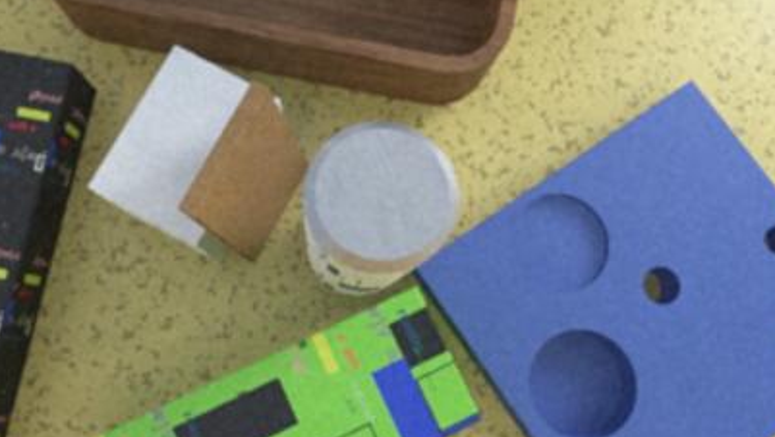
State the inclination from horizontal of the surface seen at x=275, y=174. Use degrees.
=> 79
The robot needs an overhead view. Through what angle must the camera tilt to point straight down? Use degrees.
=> 12
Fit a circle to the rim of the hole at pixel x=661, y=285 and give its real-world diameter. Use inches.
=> 0.8
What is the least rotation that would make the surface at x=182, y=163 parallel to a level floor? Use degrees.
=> 0
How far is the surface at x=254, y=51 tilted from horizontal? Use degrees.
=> 90
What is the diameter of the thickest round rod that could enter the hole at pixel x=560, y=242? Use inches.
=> 2.0
